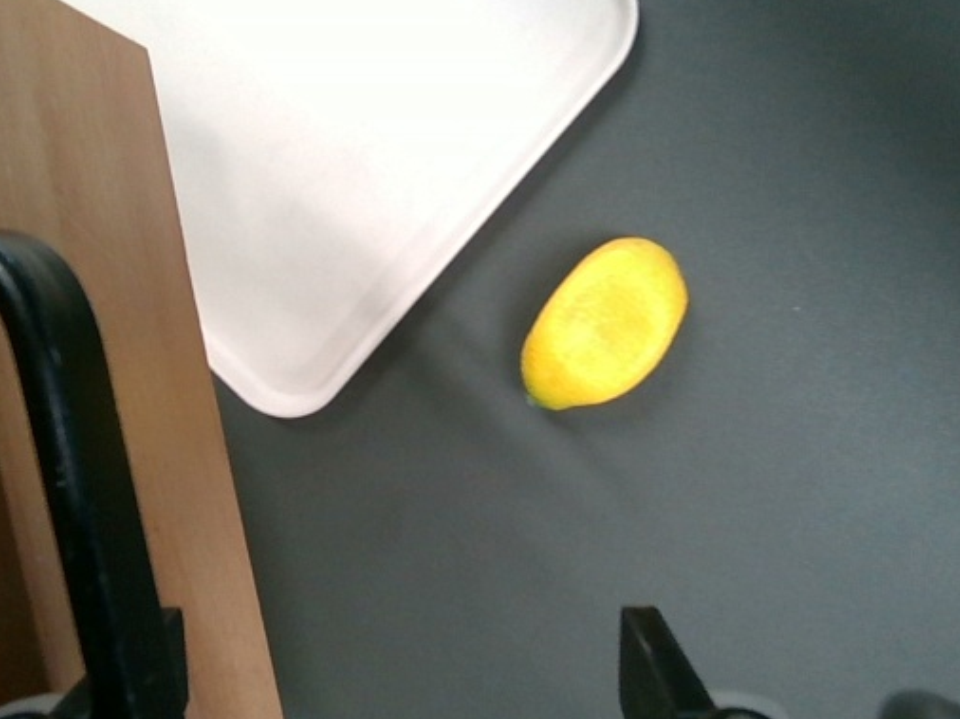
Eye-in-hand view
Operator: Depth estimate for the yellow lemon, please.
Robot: 30.9 cm or so.
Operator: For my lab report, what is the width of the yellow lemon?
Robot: I'd say 5.2 cm.
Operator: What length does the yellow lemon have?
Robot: Looks like 8.7 cm.
